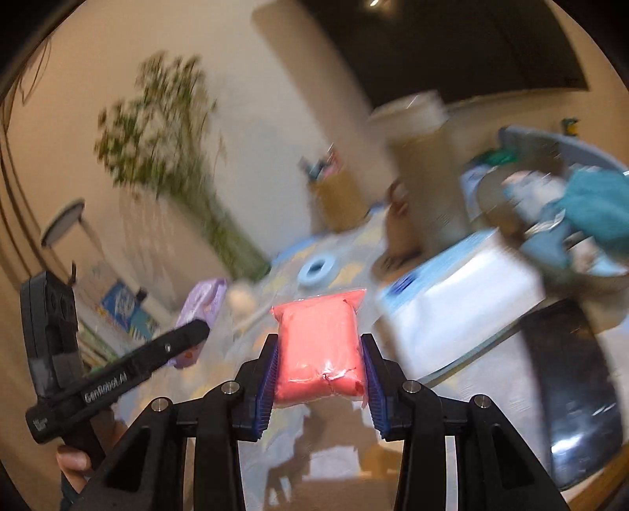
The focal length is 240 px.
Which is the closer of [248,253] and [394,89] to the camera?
[394,89]

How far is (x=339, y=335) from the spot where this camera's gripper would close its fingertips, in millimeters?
29

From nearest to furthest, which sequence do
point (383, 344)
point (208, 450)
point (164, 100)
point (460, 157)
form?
point (208, 450) < point (383, 344) < point (164, 100) < point (460, 157)

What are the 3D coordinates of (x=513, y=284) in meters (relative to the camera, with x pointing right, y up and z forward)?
(0.152, -0.006, 0.142)

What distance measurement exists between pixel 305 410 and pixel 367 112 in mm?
533

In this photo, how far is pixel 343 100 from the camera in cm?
39.9

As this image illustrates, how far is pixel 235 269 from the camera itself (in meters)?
0.524

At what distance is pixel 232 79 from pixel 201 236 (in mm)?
377

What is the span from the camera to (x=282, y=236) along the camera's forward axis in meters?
0.559

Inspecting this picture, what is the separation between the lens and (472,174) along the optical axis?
41.0cm

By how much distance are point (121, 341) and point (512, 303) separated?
78.9 cm

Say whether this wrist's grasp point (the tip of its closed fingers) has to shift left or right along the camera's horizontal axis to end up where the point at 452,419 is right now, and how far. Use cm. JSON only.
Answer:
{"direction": "right", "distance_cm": 4.3}

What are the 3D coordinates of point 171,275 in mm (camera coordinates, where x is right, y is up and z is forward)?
(-405, 6, 591)

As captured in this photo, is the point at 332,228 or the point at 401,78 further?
the point at 332,228

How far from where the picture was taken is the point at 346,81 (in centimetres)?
37.5

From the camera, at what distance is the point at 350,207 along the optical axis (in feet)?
1.449

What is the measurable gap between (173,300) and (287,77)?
659 millimetres

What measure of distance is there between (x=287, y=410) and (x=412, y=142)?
0.916ft

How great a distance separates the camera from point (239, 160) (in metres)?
0.456

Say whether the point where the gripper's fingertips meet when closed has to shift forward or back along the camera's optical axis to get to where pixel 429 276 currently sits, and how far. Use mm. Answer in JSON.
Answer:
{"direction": "forward", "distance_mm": 64}

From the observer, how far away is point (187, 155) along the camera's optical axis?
0.377m

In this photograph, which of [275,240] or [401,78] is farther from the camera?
[275,240]

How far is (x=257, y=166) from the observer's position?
1.535 feet

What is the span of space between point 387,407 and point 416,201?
20.8 cm

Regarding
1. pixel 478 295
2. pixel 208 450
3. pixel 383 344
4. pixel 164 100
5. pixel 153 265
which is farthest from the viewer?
pixel 153 265

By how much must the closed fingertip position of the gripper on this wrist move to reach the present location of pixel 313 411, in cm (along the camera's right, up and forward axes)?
(-0.5, -9.5, 8.4)

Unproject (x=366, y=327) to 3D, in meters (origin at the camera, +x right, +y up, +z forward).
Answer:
(0.055, -0.056, 0.264)
